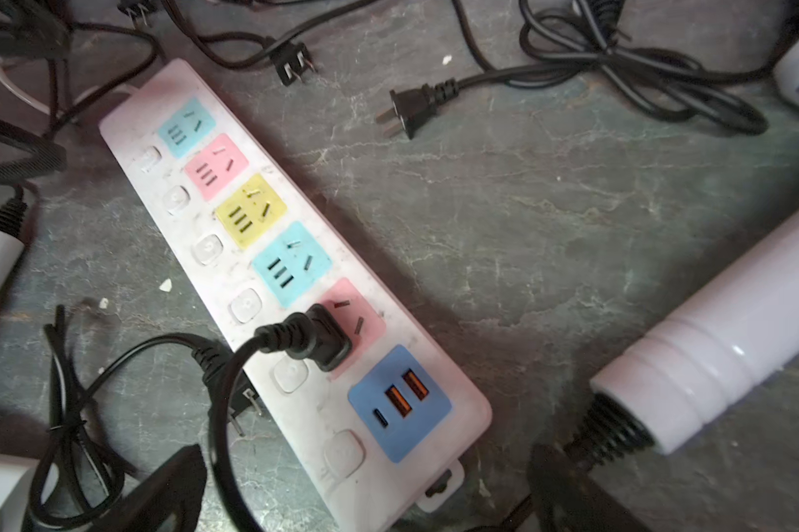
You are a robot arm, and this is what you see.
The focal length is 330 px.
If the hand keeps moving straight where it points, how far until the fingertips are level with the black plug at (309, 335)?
0.050m from the fingertips.
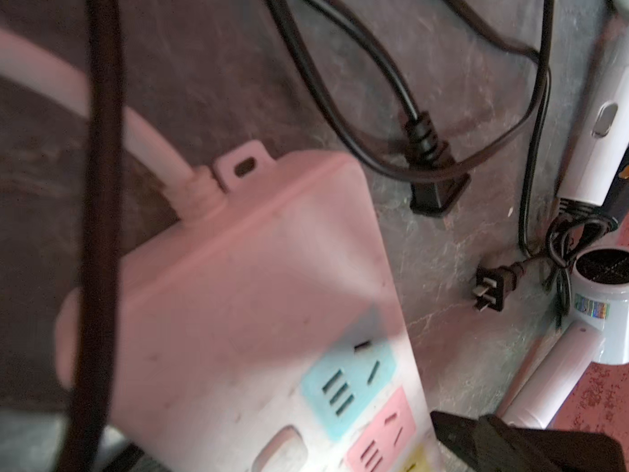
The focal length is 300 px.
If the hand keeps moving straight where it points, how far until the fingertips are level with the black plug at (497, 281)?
0.110m from the fingertips.
